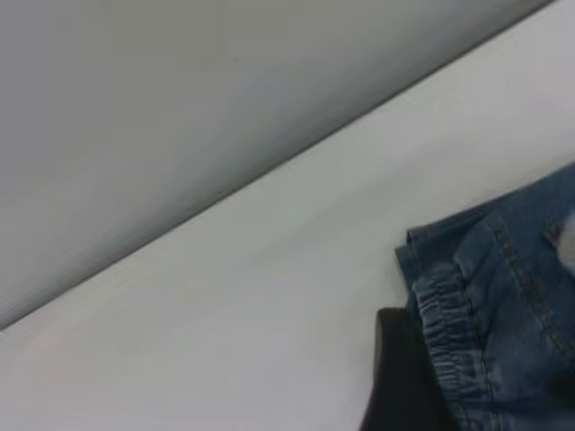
the point at (137,214)/the point at (159,142) closer to camera:
point at (159,142)
estimated 3D distance, the point at (137,214) to the point at (235,396) (centimetres):
20.5
which farther the point at (228,65) vs the point at (137,333):
point at (137,333)
